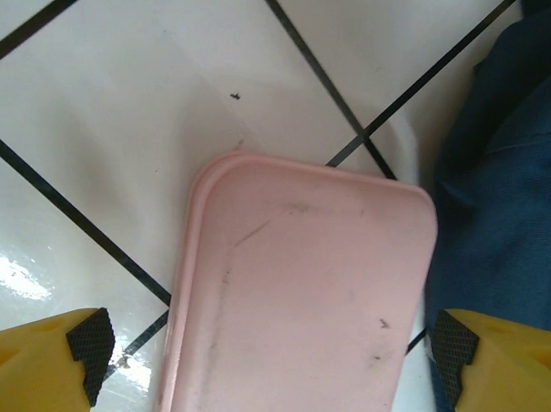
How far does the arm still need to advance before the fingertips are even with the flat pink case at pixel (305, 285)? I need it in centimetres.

Close to 2.8 cm.

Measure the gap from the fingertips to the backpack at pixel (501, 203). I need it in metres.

That's about 0.090 m.

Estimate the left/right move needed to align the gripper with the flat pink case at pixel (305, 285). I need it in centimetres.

1.2 cm right or so.

